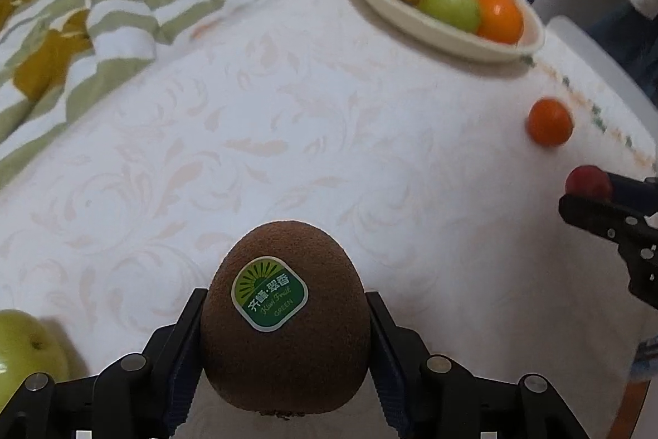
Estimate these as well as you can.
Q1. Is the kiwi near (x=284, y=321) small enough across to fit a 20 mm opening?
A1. Nope.

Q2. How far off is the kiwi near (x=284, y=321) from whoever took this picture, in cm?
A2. 8.2 cm.

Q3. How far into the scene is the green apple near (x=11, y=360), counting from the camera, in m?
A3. 0.094 m.

